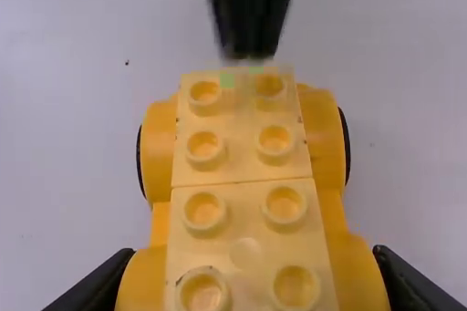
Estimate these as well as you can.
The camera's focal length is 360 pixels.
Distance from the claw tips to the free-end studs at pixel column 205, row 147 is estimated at 36 mm.
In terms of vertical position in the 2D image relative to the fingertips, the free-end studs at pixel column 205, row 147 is further up.
